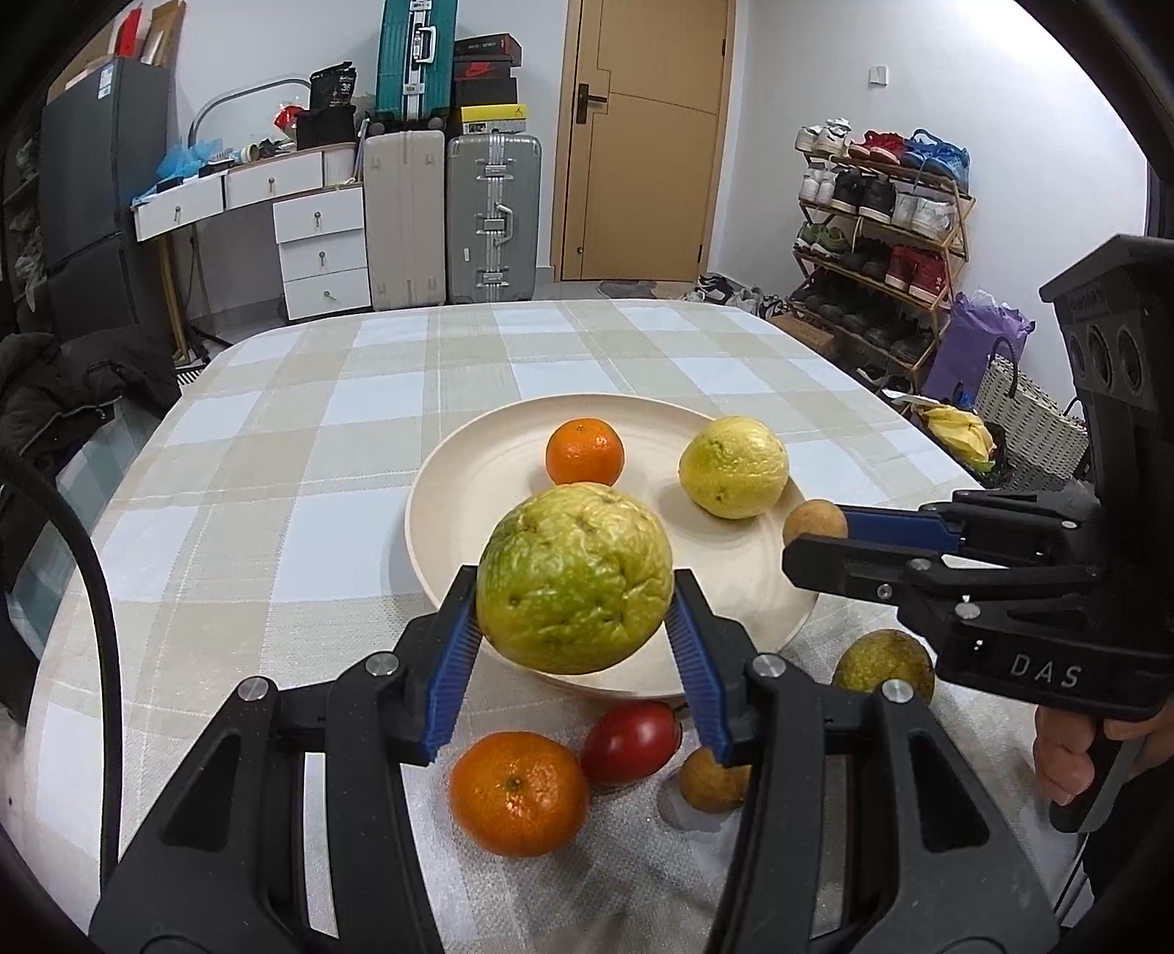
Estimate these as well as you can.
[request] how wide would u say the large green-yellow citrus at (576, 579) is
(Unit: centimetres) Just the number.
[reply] 4.2
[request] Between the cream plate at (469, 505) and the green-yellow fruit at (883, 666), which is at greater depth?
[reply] cream plate
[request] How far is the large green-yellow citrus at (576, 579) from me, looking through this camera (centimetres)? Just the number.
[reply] 8.2
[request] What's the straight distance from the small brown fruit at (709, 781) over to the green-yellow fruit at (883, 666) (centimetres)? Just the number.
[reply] 7.6
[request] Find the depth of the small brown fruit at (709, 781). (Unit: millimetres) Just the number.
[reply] 111
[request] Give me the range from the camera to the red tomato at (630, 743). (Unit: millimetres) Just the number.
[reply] 120
